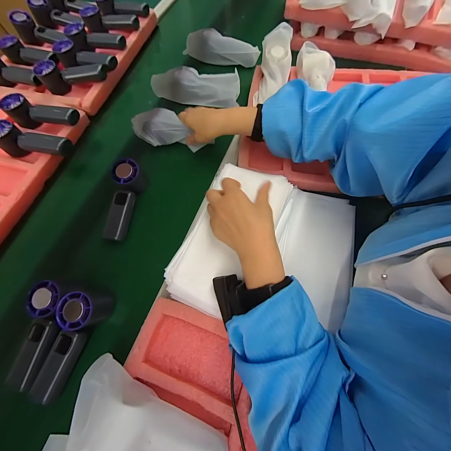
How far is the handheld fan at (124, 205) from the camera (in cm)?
40.6
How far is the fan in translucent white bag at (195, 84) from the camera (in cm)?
52.4
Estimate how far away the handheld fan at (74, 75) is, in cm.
52.7
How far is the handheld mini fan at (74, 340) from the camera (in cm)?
31.8
